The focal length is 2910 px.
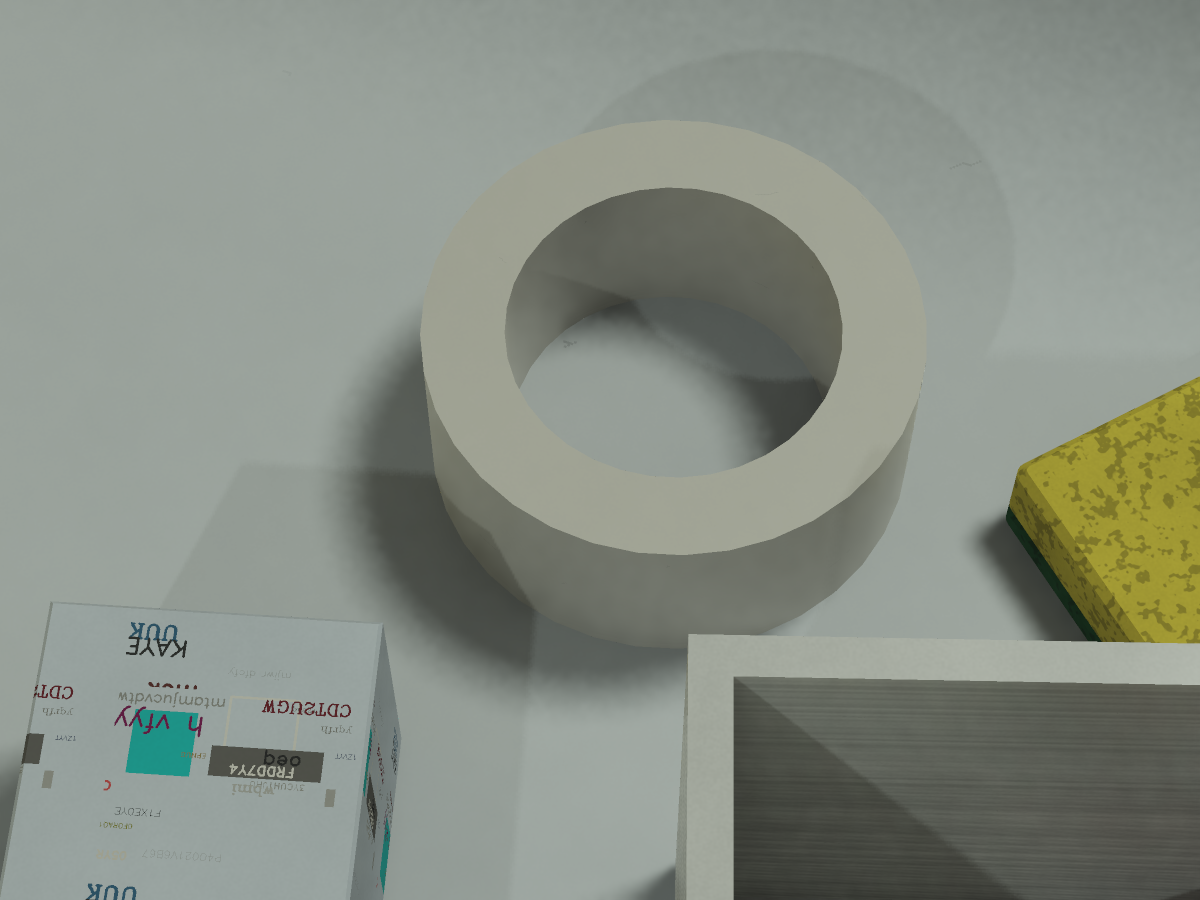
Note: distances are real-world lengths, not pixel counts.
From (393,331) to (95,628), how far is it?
0.137 m

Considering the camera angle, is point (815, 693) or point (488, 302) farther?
point (488, 302)

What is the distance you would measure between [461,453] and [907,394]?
100mm

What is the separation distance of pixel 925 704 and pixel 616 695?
0.436 ft

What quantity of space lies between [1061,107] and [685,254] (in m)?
0.114

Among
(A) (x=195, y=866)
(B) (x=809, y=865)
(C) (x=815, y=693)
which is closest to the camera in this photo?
(C) (x=815, y=693)

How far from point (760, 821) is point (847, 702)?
0.205ft

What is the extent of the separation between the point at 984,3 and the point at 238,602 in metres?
0.252

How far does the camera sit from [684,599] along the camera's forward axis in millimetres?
645

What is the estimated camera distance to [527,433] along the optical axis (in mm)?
640

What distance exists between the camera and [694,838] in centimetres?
51.8

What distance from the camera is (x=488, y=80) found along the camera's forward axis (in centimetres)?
74.5

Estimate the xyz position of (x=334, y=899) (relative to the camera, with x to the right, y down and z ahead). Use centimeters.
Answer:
(-5.2, 8.9, 57.3)

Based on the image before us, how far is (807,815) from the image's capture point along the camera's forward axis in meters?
0.593

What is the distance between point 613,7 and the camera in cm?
75.6

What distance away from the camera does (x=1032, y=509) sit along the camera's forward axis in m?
0.663

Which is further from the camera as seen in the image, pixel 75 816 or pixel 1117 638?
pixel 1117 638

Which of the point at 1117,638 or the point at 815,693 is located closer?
the point at 815,693

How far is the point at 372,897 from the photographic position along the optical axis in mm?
616

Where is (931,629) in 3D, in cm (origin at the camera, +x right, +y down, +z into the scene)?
(7.6, 4.1, 67.0)

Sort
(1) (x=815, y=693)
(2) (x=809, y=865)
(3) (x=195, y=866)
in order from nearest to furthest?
(1) (x=815, y=693) → (3) (x=195, y=866) → (2) (x=809, y=865)

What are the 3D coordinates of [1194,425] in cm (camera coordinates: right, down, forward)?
(13.7, -0.6, 66.8)

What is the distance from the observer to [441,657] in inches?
26.26
